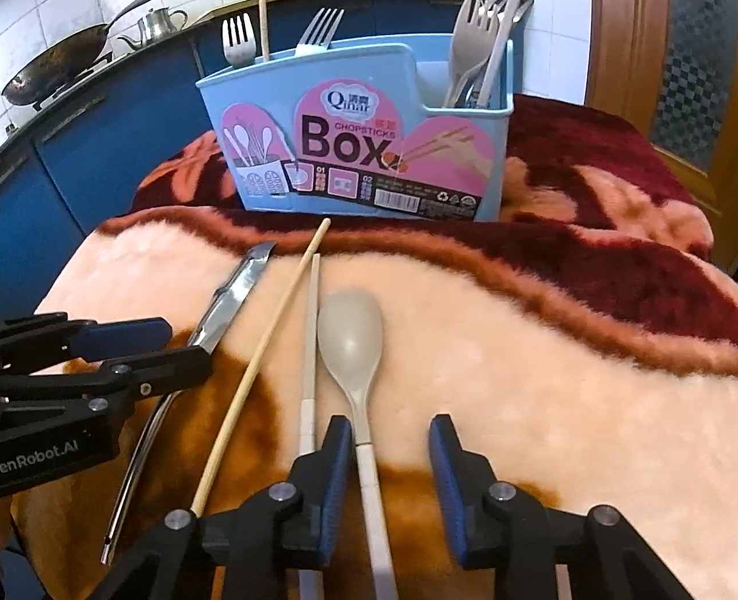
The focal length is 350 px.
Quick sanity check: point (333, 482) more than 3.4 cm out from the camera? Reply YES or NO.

YES.

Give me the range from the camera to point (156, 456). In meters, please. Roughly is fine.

Roughly 0.12 m from the viewpoint.

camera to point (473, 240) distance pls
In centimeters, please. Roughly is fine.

Roughly 18 cm.

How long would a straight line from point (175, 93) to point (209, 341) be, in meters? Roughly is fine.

Roughly 0.69 m.

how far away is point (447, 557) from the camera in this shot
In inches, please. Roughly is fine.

It's about 3 in away.

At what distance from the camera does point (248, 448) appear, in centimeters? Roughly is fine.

About 12 cm from the camera.

